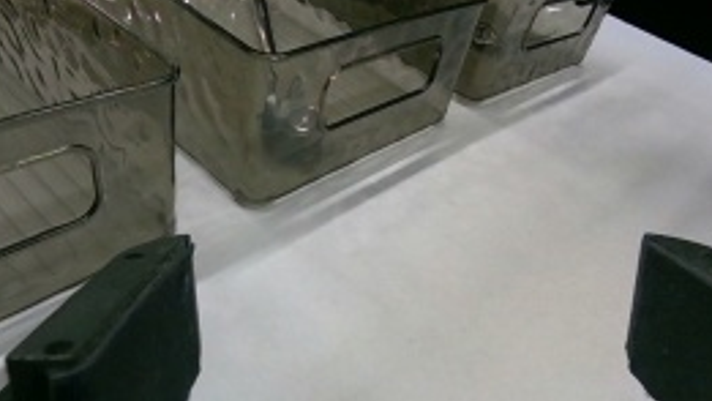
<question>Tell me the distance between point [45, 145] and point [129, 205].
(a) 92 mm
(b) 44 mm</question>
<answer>b</answer>
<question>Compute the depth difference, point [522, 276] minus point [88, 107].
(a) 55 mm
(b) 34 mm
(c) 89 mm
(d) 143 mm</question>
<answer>c</answer>
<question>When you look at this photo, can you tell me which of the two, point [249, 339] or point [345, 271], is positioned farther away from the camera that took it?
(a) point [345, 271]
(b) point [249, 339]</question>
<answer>a</answer>
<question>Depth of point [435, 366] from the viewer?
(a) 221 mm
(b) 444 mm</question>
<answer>a</answer>
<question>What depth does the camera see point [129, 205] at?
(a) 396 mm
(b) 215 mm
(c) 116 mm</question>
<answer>b</answer>
